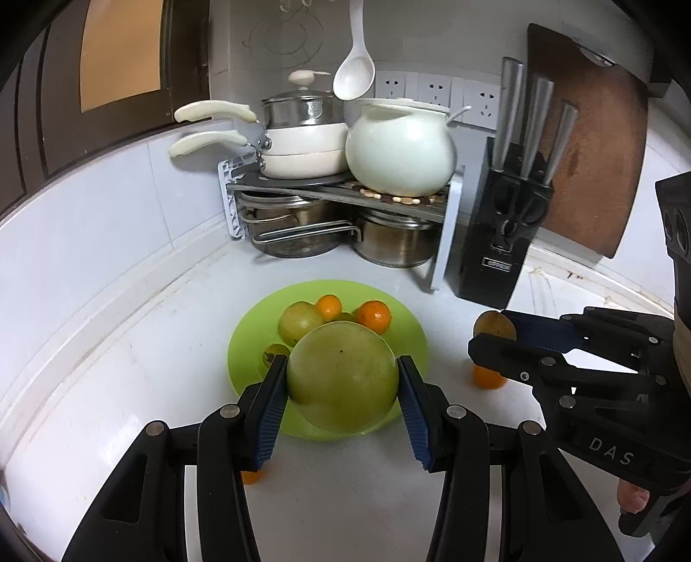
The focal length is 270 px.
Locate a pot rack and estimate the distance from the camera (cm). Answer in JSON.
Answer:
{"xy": [336, 186], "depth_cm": 36.8}

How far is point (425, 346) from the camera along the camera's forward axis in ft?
0.911

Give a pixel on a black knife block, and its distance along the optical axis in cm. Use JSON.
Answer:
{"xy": [501, 234], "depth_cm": 29.3}

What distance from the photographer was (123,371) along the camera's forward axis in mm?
252

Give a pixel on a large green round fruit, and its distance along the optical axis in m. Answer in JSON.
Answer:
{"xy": [342, 382], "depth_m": 0.089}

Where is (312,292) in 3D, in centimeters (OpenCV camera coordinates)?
(-4.0, -0.2, 35.7)

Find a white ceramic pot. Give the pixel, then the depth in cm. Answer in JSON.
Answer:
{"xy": [401, 147], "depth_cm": 27.0}

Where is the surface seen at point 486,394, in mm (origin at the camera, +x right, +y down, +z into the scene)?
(157, 110, 246)

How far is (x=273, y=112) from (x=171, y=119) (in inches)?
8.34

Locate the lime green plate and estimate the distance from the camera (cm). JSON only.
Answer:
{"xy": [410, 342], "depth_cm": 28.8}

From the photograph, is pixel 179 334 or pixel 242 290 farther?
pixel 242 290

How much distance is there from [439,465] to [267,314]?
29.0 centimetres

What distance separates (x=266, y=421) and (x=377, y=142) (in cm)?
30.5

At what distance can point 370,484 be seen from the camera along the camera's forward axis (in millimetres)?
182

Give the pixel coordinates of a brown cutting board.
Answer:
(591, 142)

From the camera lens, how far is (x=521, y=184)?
227 millimetres

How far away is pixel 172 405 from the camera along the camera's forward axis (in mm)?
228

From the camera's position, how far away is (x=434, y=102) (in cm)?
36.7

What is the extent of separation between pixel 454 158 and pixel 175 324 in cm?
44.1

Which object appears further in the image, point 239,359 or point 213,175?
point 213,175

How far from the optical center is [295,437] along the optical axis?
0.217 meters

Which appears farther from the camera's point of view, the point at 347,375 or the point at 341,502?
the point at 341,502

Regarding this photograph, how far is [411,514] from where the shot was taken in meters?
0.157
